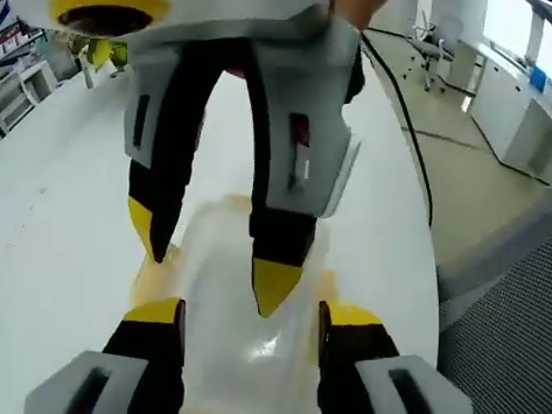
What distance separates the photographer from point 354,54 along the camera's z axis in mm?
62

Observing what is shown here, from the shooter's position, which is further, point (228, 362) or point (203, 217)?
point (203, 217)

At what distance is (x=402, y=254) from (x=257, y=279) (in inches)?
8.31

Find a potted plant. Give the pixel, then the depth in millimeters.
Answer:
[100, 50], 316 millimeters

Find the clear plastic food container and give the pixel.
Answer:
[223, 388]

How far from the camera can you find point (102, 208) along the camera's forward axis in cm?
28.2

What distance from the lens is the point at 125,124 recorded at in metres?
0.10

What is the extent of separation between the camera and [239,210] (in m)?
0.29

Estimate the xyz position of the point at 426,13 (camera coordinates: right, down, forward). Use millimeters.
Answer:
(2632, -3087, 2552)

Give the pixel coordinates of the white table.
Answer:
(25, 248)

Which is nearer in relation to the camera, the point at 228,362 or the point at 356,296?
the point at 228,362

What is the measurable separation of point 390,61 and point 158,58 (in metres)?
4.07

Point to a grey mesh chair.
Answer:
(515, 307)

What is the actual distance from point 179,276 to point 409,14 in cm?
553.7

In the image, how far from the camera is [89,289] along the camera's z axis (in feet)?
0.69

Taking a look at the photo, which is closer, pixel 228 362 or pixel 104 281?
pixel 228 362

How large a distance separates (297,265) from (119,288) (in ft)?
0.73

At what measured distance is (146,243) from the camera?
0.13m

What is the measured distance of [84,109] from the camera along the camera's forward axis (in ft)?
1.55

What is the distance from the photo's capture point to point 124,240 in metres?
0.25

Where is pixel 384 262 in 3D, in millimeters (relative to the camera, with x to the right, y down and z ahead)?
(118, 62, 245)
